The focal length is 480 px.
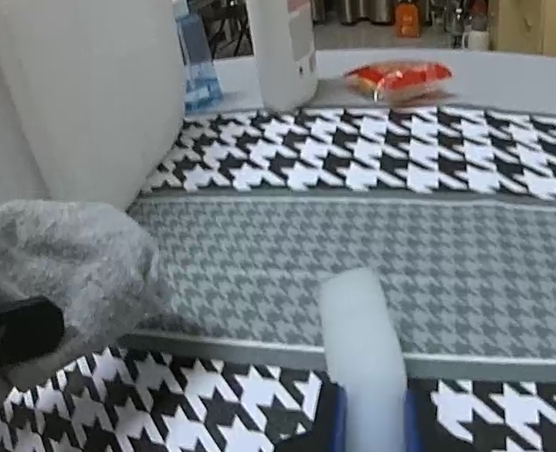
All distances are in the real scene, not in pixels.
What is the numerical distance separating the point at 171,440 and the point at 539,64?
0.467 meters

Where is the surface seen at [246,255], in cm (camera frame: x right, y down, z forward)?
(-1.6, 1.5, 24.1)

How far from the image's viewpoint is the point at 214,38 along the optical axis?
3.508 metres

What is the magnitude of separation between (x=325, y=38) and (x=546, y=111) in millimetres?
3259

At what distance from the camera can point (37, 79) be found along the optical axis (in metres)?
0.209

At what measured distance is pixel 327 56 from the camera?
49.1cm

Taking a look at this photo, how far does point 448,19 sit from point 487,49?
0.650 m

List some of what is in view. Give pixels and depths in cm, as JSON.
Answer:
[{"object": "white foam stick", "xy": [364, 392], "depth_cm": 12.2}, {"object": "white pump bottle", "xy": [280, 21], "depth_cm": 33.2}, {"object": "red snack packet", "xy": [398, 77], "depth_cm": 34.9}, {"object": "counter", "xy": [527, 253], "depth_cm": 20.4}]

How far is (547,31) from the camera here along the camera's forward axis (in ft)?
4.641

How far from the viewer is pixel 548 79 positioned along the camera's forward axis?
1.245 feet

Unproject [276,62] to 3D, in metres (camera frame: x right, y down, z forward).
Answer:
(-0.005, -0.126, 0.352)

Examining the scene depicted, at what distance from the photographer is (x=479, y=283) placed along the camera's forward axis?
0.639 feet

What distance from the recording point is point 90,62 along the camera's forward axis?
0.816 feet

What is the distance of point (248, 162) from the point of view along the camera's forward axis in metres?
0.320

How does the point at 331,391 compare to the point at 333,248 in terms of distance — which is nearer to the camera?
the point at 331,391

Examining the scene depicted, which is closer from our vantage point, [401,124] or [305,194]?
[305,194]

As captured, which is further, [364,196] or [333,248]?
[364,196]

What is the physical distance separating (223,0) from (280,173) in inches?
147.05
